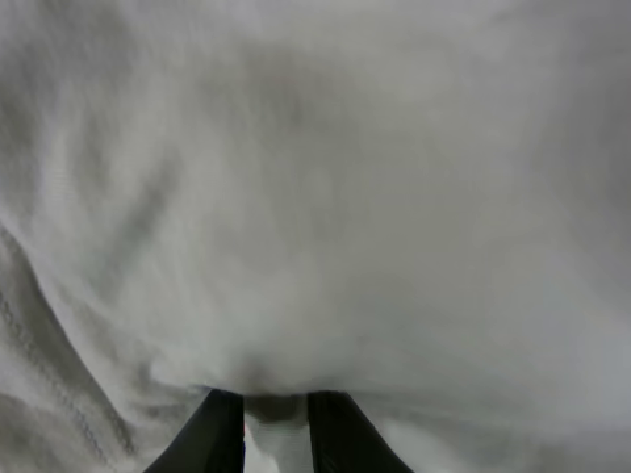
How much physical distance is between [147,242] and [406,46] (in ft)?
0.213

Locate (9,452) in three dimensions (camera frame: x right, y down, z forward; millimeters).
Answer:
(-88, 62, 116)

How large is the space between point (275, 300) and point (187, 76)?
4.8 cm

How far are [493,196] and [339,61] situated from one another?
1.46 inches

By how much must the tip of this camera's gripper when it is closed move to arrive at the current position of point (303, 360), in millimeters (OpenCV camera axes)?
(4, -8, -2)

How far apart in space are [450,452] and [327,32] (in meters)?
0.092

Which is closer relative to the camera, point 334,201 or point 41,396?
point 334,201

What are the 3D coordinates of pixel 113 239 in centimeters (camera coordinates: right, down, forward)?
(-4.5, 0.1, 9.2)

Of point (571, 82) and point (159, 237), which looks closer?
point (571, 82)

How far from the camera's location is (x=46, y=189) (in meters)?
0.091

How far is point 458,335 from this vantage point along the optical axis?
0.087 meters

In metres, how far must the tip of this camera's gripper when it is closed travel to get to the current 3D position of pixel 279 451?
0.018

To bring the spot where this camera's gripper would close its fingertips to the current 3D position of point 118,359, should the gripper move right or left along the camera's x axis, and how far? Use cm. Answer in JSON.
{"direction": "left", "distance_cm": 4.2}

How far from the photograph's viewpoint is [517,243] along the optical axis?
0.081m

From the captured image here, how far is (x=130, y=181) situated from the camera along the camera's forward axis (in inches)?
3.47

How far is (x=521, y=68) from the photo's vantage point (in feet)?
0.232

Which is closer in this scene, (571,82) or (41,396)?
(571,82)

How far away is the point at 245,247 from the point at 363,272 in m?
0.025

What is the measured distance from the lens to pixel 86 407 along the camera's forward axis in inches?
4.36

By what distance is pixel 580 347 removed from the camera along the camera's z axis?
85 mm

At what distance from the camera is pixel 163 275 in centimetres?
9.3

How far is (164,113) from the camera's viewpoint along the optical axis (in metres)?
0.083

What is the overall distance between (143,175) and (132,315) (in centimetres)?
3.3

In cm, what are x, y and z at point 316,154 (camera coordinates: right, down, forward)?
(0.0, -1.6, 8.2)

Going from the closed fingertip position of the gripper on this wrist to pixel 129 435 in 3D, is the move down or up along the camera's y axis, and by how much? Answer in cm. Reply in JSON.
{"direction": "down", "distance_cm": 1.9}
